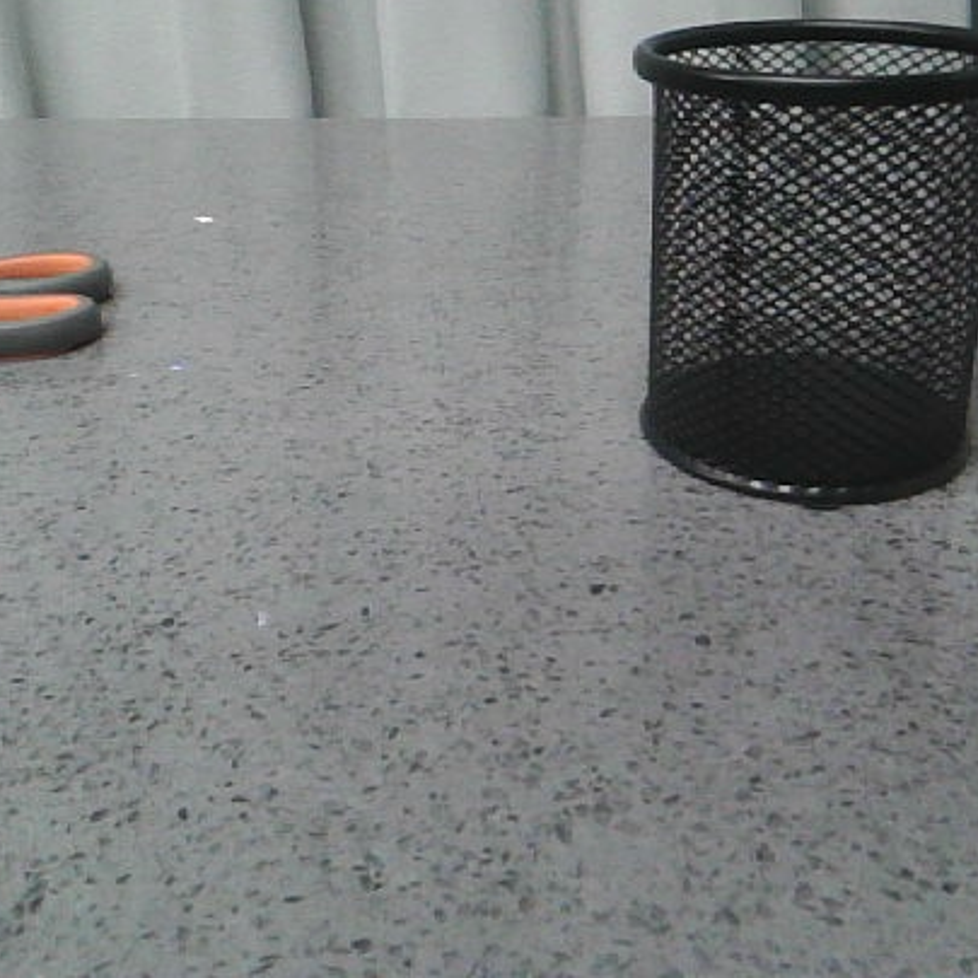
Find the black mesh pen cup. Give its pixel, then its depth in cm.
(824, 245), 24.9 cm
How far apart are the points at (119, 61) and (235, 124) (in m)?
0.090
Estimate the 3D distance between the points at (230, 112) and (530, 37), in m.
0.174
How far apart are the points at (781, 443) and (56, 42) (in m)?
0.593
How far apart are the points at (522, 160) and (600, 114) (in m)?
0.052
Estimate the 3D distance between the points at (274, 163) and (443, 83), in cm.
10.8
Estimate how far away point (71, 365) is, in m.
0.353
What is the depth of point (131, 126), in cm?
70.6
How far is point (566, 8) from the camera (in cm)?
70.6
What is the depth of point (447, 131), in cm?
67.7
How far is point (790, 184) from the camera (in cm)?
24.5
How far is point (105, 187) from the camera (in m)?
0.727
